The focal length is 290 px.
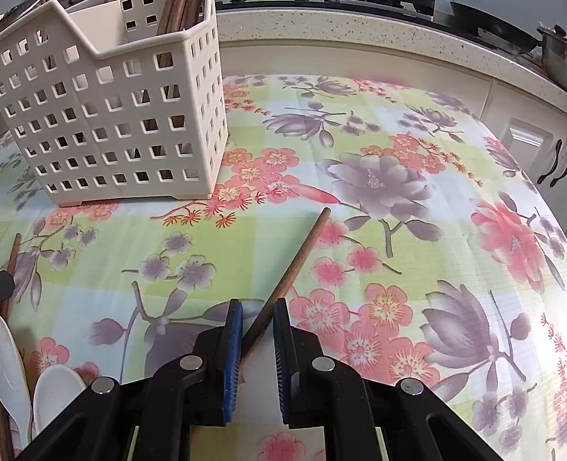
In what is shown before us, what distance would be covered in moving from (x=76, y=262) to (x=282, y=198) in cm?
14.2

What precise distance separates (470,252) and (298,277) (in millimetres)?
115

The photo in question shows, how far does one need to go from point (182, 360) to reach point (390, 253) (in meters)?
0.125

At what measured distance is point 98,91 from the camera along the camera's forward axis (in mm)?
113

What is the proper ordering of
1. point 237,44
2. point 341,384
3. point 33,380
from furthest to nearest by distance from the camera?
1. point 237,44
2. point 33,380
3. point 341,384

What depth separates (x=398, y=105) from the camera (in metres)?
0.295

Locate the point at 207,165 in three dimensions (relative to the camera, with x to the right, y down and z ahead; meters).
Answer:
(-0.044, -0.038, 0.159)

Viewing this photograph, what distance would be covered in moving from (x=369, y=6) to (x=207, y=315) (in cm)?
58.5

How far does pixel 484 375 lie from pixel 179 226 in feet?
0.641

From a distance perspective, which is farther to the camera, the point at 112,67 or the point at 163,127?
the point at 163,127

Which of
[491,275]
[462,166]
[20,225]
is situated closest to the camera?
[491,275]

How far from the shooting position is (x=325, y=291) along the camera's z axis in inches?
5.50

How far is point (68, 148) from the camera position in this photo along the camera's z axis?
5.44 inches

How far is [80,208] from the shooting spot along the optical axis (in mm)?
178

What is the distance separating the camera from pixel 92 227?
0.542ft

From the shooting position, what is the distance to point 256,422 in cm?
9.8

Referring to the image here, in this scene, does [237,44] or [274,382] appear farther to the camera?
[237,44]

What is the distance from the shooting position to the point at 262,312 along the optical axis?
130mm

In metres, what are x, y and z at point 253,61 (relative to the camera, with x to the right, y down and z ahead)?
(-0.036, -0.224, 0.329)

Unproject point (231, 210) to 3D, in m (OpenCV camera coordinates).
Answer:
(-0.033, -0.012, 0.176)

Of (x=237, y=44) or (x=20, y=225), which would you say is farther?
(x=237, y=44)

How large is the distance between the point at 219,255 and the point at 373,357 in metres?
0.095

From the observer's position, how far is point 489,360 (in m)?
0.111
